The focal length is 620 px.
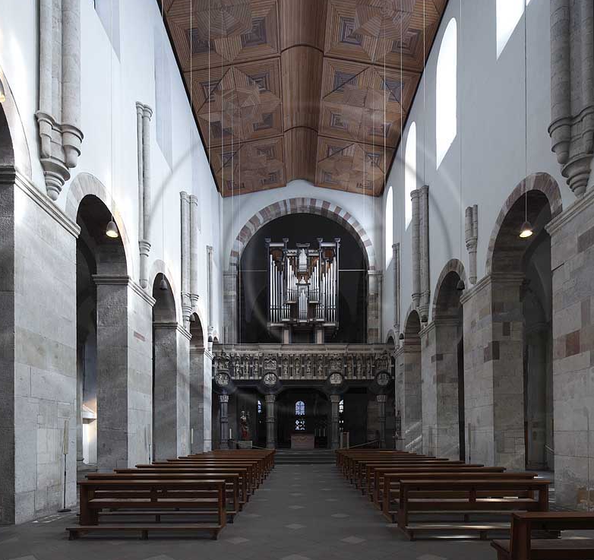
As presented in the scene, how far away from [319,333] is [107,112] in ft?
55.2

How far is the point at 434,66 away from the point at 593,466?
12.0 metres

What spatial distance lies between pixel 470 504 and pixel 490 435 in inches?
204

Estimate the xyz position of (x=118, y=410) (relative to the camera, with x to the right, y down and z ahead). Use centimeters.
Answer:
(-329, 240, 1158)

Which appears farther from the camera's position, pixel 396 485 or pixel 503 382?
pixel 503 382

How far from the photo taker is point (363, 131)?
2230 cm

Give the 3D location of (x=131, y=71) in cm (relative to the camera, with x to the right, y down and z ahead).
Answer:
(-339, -428, 1285)

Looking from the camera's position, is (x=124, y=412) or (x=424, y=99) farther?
(x=424, y=99)

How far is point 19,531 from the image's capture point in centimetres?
650

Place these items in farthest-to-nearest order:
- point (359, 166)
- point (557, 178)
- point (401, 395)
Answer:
point (359, 166)
point (401, 395)
point (557, 178)

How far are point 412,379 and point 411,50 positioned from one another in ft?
33.1

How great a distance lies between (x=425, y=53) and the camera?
55.7 ft

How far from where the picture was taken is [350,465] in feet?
43.3

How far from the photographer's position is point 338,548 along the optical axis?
5.81 meters

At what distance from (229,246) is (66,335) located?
18.9m

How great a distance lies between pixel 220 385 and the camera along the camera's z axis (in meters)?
23.1

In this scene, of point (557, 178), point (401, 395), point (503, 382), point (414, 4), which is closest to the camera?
point (557, 178)

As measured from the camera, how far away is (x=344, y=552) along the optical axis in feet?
18.6

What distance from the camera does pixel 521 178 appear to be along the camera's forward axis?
1005 cm

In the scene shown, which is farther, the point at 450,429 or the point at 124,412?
the point at 450,429

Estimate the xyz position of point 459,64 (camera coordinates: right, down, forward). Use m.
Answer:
(3.66, -4.85, 13.97)

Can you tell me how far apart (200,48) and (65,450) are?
12281 millimetres

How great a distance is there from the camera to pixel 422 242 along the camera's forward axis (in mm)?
16969
